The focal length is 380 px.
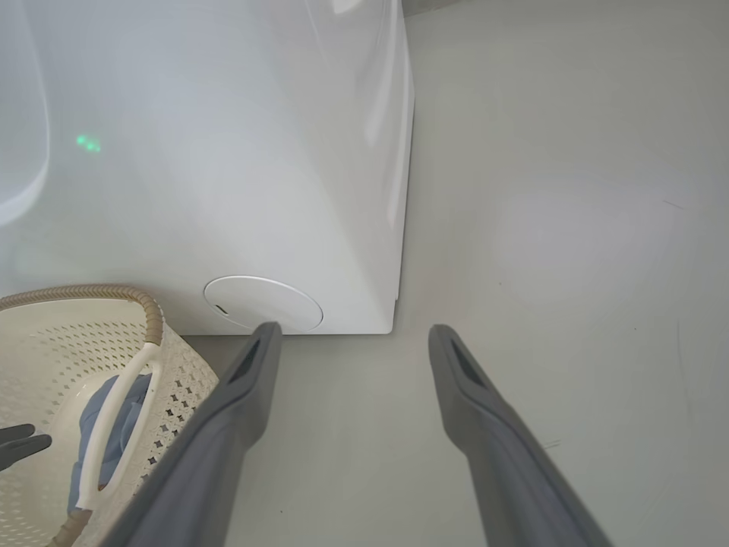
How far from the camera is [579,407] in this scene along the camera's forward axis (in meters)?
0.295

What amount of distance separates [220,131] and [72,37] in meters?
0.069

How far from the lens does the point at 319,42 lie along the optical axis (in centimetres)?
19.4

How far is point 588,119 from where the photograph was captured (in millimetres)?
480

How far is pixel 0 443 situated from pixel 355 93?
37.1cm

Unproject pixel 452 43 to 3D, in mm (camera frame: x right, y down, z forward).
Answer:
(162, -420, 687)

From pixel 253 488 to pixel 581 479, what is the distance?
0.845 ft

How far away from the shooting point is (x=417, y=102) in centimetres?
60.0

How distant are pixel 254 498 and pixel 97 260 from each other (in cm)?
24.0

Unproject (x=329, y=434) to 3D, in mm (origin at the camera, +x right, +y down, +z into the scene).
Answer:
(-31, 142, 330)

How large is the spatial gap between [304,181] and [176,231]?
110 millimetres

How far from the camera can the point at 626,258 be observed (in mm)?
358

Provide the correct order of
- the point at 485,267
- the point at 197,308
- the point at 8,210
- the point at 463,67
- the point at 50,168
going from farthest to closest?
the point at 463,67, the point at 485,267, the point at 197,308, the point at 8,210, the point at 50,168

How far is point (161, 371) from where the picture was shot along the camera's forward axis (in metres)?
0.269

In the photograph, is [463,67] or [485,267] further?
[463,67]

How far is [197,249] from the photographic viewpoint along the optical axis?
0.868ft

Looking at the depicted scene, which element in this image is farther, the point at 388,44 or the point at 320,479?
the point at 388,44

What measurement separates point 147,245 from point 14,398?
29.4 cm

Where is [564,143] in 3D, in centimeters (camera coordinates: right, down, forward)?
(24.3, -15.7, 46.5)

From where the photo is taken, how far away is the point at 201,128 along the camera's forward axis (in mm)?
177

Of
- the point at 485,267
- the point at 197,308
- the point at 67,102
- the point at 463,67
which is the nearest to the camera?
the point at 67,102

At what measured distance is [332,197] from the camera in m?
0.211
